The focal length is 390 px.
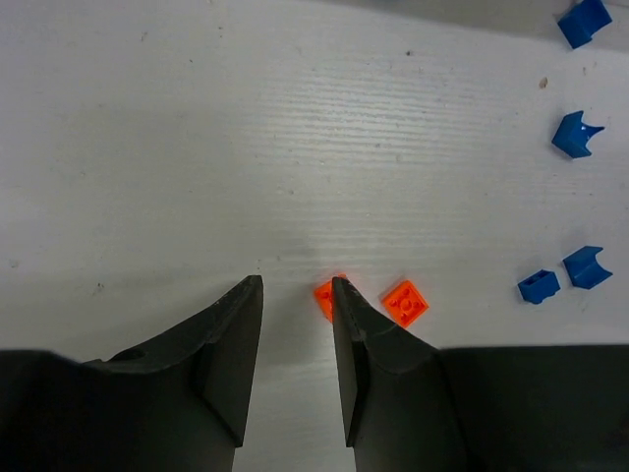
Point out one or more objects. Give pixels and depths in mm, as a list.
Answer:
- partly hidden orange lego (323,296): 167 mm
- square orange lego (405,302): 175 mm

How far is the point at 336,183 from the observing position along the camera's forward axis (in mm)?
167

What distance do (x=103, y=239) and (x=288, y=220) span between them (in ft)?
0.24

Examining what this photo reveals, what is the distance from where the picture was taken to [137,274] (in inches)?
6.01

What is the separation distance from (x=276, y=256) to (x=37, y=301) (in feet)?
0.31

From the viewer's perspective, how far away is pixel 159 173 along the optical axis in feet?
0.50

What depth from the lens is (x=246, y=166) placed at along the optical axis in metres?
0.16

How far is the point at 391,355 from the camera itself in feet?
0.24

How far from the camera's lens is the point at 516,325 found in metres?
0.19

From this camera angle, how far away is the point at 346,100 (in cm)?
16.5

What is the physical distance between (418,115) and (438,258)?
66mm

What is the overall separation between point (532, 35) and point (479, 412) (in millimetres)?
208

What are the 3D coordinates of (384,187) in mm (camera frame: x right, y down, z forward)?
(30, -24, 171)

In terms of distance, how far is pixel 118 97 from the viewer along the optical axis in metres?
0.15

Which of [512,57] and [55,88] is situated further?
[512,57]

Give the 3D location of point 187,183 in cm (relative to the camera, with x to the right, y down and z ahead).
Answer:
(-5.2, -2.3, 15.4)

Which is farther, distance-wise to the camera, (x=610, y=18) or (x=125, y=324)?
(x=610, y=18)

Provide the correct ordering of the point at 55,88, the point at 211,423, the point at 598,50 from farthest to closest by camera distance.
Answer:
the point at 598,50
the point at 55,88
the point at 211,423
